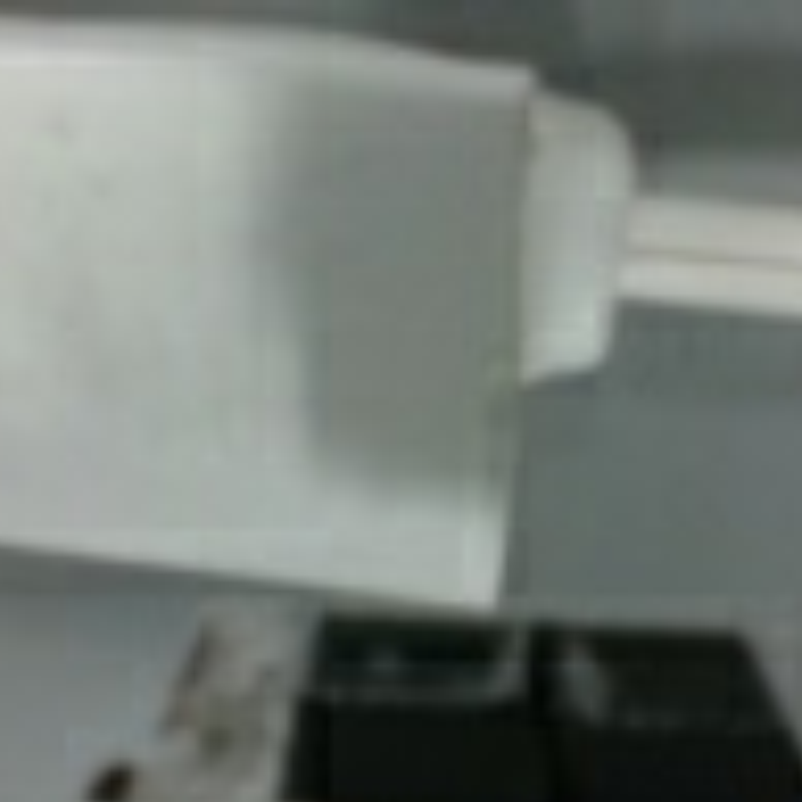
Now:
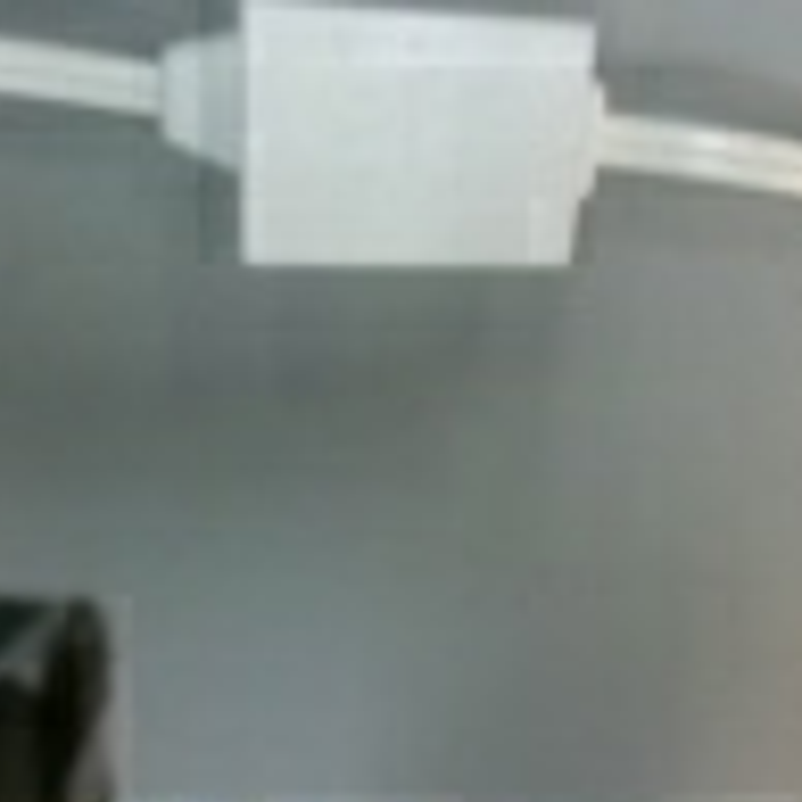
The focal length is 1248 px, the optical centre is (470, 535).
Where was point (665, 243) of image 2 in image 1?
[748, 391]
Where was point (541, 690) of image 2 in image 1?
out of view
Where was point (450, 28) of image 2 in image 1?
[246, 70]
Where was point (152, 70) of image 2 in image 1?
out of view
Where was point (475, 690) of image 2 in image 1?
out of view
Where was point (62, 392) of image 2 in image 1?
out of view
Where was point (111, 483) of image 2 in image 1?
out of view
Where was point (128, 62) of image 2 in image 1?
out of view
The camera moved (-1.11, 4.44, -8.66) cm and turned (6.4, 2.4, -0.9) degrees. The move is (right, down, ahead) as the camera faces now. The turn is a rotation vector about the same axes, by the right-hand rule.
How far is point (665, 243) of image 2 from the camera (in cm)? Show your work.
Same point in image 1: (748, 391)
Lens distortion: small
Corrected for the turn = (748, 391) rotated by (-6.4, -2.4, 0.9) degrees = (693, 536)
Shift in y = 536 - 243 = 293 px
Pixels from centre = 536 - 535 = 1 px
Depth = (focal length * move down - pixels from centre * move ahead) / shift = (1248 * 4.44 - 1 * (-8.66)) / 293 = (5541.12 - (-8.66)) / 293 = 5549.78 / 293 = 18.9 cm
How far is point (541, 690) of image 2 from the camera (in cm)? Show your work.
Same point in image 1: out of view, so can't triangulate
Depth by eye ~ 22.6 cm
